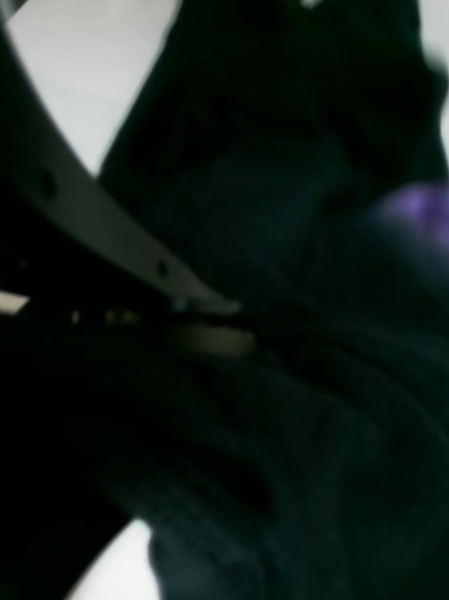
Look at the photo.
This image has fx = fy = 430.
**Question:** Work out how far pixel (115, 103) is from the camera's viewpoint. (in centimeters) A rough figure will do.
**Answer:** 30

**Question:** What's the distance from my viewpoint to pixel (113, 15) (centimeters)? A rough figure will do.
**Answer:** 37

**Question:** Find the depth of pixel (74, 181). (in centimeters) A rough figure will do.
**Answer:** 6

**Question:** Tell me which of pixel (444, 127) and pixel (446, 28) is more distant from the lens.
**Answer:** pixel (446, 28)

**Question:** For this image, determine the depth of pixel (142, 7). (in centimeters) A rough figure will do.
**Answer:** 38

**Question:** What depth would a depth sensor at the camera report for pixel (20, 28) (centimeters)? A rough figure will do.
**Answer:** 35

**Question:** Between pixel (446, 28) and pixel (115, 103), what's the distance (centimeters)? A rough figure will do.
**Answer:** 27

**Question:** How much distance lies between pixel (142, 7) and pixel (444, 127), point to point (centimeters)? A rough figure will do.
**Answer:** 26

